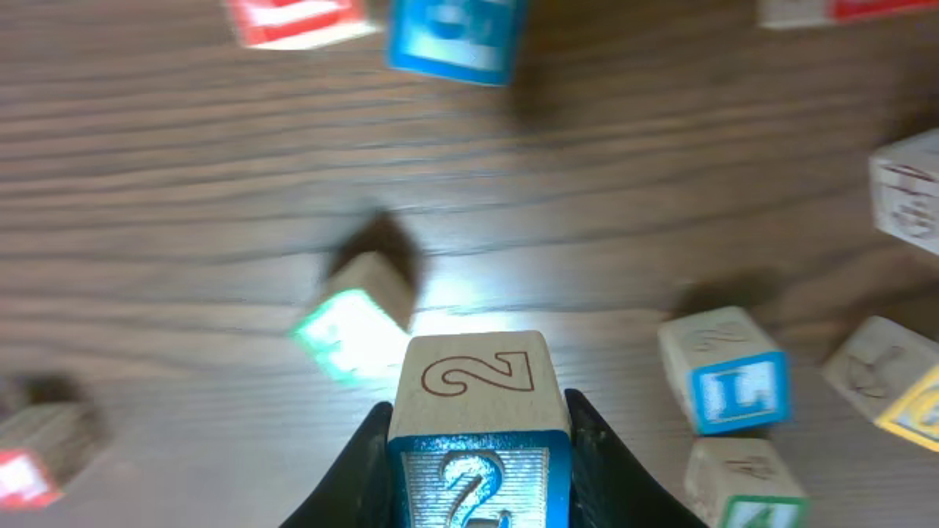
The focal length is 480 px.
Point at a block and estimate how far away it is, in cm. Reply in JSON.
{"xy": [480, 418], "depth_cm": 8.1}
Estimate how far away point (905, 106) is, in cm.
15.2
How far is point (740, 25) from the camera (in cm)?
14.5
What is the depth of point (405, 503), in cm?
8.2
